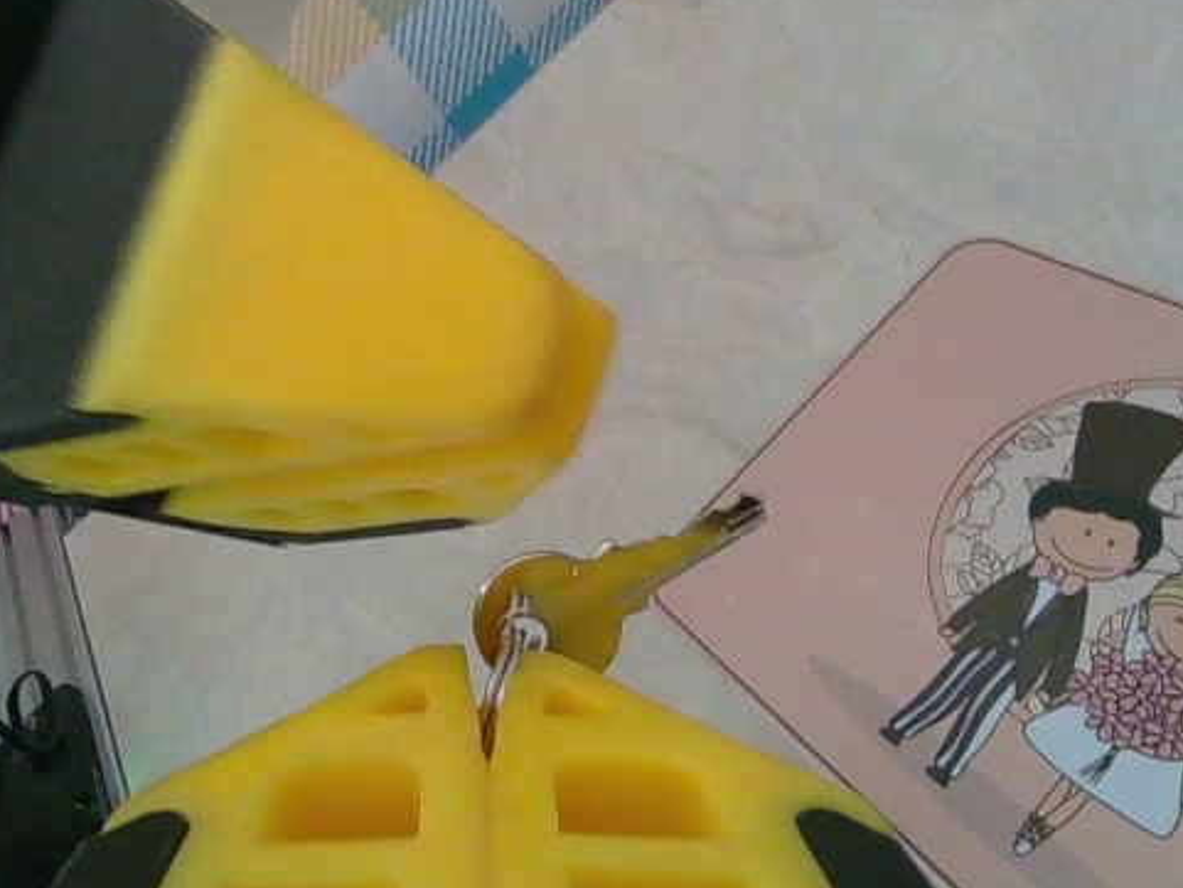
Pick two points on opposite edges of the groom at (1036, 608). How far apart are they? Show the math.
Physical size ≈ 12.2 cm
Edge pixels: (928, 775), (1163, 414)
Size in the image = √((1163 - 928)² + (775 - 414)²) = 431 px
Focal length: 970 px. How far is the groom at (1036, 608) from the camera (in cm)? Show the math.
Depth = focal length × physical size / size in the image = 970 × 12.2 / 431 = 27.5 cm
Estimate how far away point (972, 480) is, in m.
0.291
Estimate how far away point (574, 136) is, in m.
0.662
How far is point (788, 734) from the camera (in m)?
0.277
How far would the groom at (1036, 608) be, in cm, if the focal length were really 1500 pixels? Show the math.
Depth = focal length × physical size / size in the image = 1500 × 12.2 / 431 = 42.5 cm
